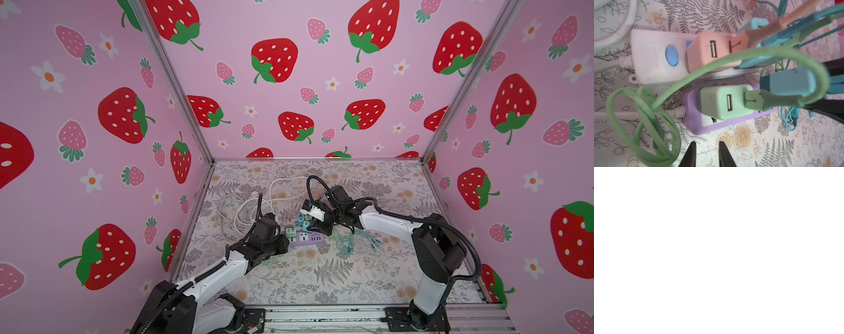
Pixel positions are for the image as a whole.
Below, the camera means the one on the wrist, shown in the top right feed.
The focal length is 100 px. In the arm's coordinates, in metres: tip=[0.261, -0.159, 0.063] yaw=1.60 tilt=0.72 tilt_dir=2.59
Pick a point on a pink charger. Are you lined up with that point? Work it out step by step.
Pink charger: pixel (708, 50)
Where the gripper would land if lowered vertically: (689, 132)
Error right in the picture ~ -0.010 m (measured in the arm's xy plane; from this camera angle, the point appears right of the landing spot)
Error up in the picture ~ 0.075 m
Picture right, in the arm's axes = (cos(yaw), sin(yaw)) = (cos(1.60), sin(1.60)) = (-0.029, 1.000)
Picture up, in the arm's axes = (-sin(yaw), cos(yaw)) = (-1.000, -0.029)
Move = error right * picture right + error up * picture up = -0.010 * (-0.029, 1.000) + 0.075 * (-1.000, -0.029) = (-0.075, -0.012) m
New position = tip + move = (0.261, -0.159) + (-0.075, -0.012) = (0.186, -0.171) m
Length of the move = sqrt((-0.075)**2 + (-0.012)**2) = 0.076 m
Lined up (within 0.02 m)? 0.076 >= 0.02, so no
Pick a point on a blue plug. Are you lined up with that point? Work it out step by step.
Blue plug: pixel (788, 82)
Where the gripper would land if lowered vertically: (689, 132)
Error right in the picture ~ 0.065 m
Error up in the picture ~ 0.055 m
Picture right, in the arm's axes = (cos(yaw), sin(yaw)) = (cos(1.60), sin(1.60)) = (-0.029, 1.000)
Picture up, in the arm's axes = (-sin(yaw), cos(yaw)) = (-1.000, -0.029)
Move = error right * picture right + error up * picture up = 0.065 * (-0.029, 1.000) + 0.055 * (-1.000, -0.029) = (-0.057, 0.063) m
New position = tip + move = (0.261, -0.159) + (-0.057, 0.063) = (0.204, -0.096) m
Length of the move = sqrt((-0.057)**2 + 0.063**2) = 0.085 m
Lined up (within 0.02 m)? 0.085 >= 0.02, so no
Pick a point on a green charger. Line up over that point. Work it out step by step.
Green charger: pixel (721, 101)
Where the gripper would land if lowered vertically: (689, 132)
Error right in the picture ~ 0.001 m
Error up in the picture ~ 0.039 m
Picture right, in the arm's axes = (cos(yaw), sin(yaw)) = (cos(1.60), sin(1.60)) = (-0.029, 1.000)
Picture up, in the arm's axes = (-sin(yaw), cos(yaw)) = (-1.000, -0.029)
Move = error right * picture right + error up * picture up = 0.001 * (-0.029, 1.000) + 0.039 * (-1.000, -0.029) = (-0.039, 0.000) m
New position = tip + move = (0.261, -0.159) + (-0.039, 0.000) = (0.222, -0.159) m
Length of the move = sqrt((-0.039)**2 + 0.000**2) = 0.039 m
Lined up already (within 0.02 m)? 0.039 >= 0.02, so no
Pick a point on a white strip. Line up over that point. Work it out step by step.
White strip: pixel (651, 58)
Where the gripper would land if lowered vertically: (689, 132)
Error right in the picture ~ -0.050 m
Error up in the picture ~ 0.078 m
Picture right, in the arm's axes = (cos(yaw), sin(yaw)) = (cos(1.60), sin(1.60)) = (-0.029, 1.000)
Picture up, in the arm's axes = (-sin(yaw), cos(yaw)) = (-1.000, -0.029)
Move = error right * picture right + error up * picture up = -0.050 * (-0.029, 1.000) + 0.078 * (-1.000, -0.029) = (-0.077, -0.052) m
New position = tip + move = (0.261, -0.159) + (-0.077, -0.052) = (0.184, -0.211) m
Length of the move = sqrt((-0.077)**2 + (-0.052)**2) = 0.093 m
Lined up already (within 0.02 m)? 0.093 >= 0.02, so no
